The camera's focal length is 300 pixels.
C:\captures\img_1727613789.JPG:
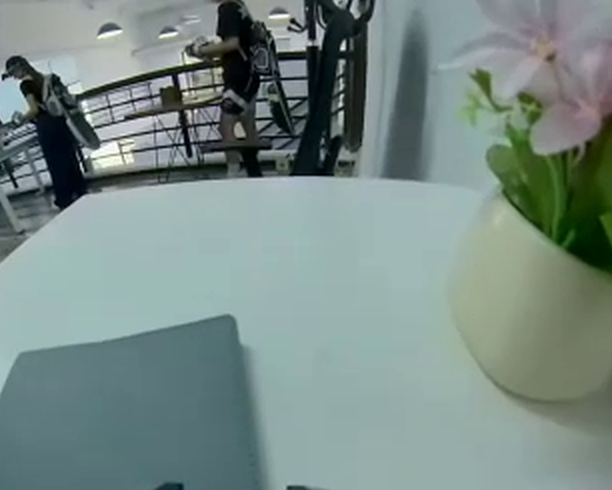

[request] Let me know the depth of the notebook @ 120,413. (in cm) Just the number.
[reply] 11.6
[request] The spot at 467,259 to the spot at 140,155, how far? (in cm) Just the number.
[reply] 366.9
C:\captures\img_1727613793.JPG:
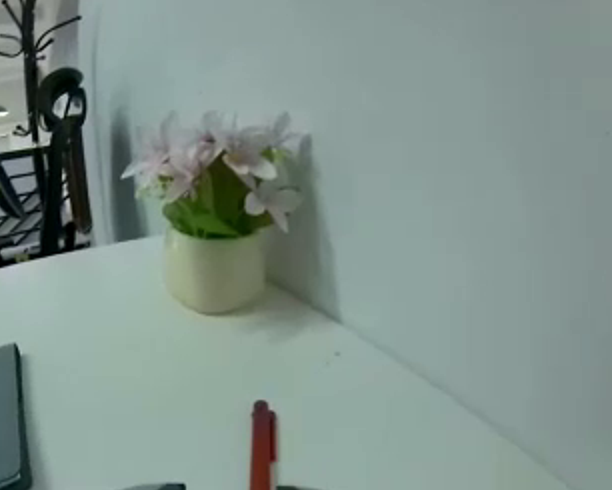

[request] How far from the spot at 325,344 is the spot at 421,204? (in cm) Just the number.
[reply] 15.2
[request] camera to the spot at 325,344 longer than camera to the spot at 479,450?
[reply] Yes
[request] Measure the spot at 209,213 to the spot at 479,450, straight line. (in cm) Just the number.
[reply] 30.4
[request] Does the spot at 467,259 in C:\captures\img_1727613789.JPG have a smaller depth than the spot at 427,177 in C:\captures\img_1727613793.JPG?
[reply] Yes
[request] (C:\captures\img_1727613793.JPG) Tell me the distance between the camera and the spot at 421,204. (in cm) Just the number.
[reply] 26.5
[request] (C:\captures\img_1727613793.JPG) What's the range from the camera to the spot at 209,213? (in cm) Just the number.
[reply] 28.3
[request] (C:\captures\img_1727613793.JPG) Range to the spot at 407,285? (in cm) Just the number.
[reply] 27.7
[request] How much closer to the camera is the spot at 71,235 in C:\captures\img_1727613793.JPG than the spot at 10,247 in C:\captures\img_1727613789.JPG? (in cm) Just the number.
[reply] 125.9
